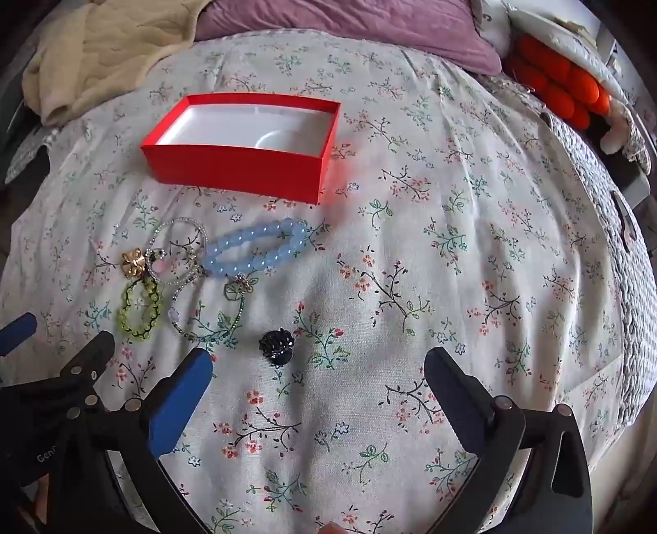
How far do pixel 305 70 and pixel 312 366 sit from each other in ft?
1.317

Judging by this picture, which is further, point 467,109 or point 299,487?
point 467,109

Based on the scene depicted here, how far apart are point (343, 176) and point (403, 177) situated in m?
0.064

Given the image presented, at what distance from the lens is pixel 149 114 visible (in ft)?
0.891

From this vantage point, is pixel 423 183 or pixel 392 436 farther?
pixel 423 183

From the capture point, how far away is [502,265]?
199mm

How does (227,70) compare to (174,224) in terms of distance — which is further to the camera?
(227,70)

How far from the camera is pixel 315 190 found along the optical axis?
206 mm

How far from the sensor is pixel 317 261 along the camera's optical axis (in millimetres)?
196

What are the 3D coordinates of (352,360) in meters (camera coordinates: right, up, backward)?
(0.022, -0.057, -0.167)

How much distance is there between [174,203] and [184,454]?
8.81 inches

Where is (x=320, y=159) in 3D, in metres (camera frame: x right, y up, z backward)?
(-0.001, 0.088, -0.174)

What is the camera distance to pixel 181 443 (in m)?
0.132

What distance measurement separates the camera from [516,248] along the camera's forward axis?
0.679 ft

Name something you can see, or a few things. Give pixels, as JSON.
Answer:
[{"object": "blue bead bracelet", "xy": [255, 249]}, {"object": "purple pillow", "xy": [349, 24]}, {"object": "gold flower ring", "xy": [134, 261]}, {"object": "thin teal bead bracelet", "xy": [210, 307]}, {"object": "green bead bracelet", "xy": [139, 307]}, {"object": "clear bead bracelet", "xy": [176, 251]}]

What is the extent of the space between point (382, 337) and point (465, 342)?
71 mm

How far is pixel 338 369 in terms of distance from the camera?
0.538 feet

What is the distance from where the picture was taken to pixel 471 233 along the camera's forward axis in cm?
21.5
